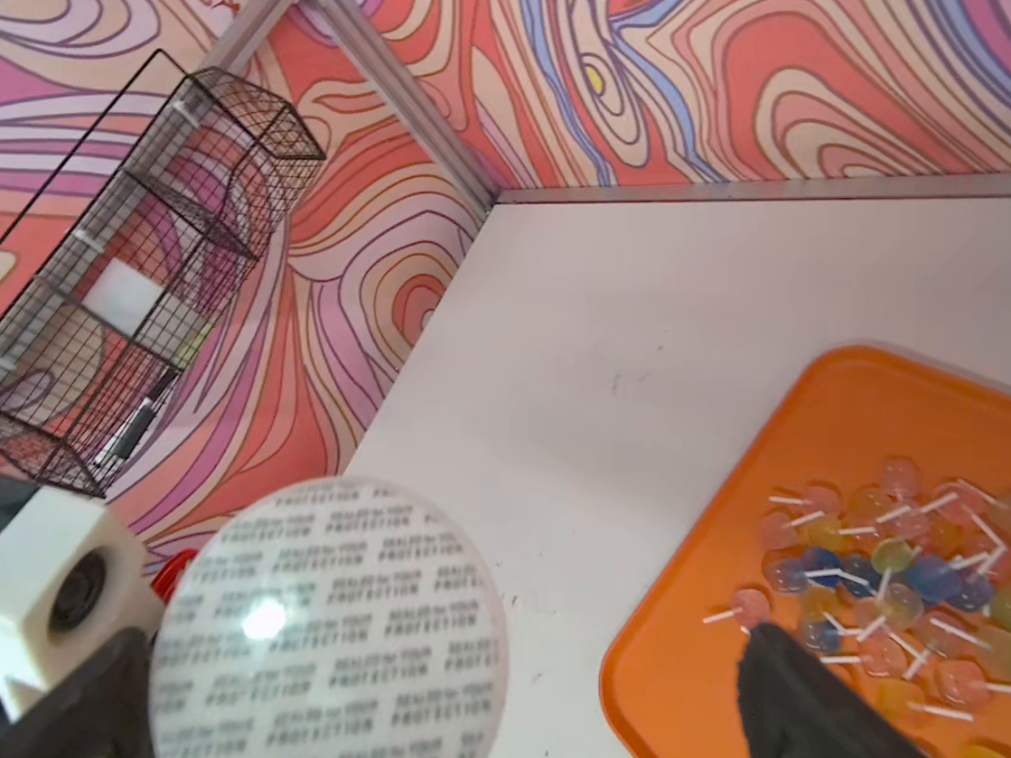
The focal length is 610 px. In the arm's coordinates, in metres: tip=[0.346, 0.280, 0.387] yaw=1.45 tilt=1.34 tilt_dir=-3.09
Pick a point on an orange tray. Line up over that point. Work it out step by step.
Orange tray: at (905, 407)
Spot straight below the gripper: (455, 659)
Error right in the picture: about 0.123 m
Error up in the picture: about 0.228 m
Picture right, in the arm's axes = (cos(yaw), sin(yaw)) = (cos(1.45), sin(1.45)) = (0.121, 0.993)
Picture up, in the arm's axes = (-sin(yaw), cos(yaw)) = (-0.993, 0.121)
Move = error right * picture right + error up * picture up = 0.123 * (0.121, 0.993) + 0.228 * (-0.993, 0.121) = (-0.212, 0.150) m
New position = tip + move = (0.346, 0.280) + (-0.212, 0.150) = (0.134, 0.430) m
Length of the move = sqrt((-0.212)^2 + 0.150^2) = 0.260 m
Already lined up (within 0.02 m)? 0.260 >= 0.02, so no
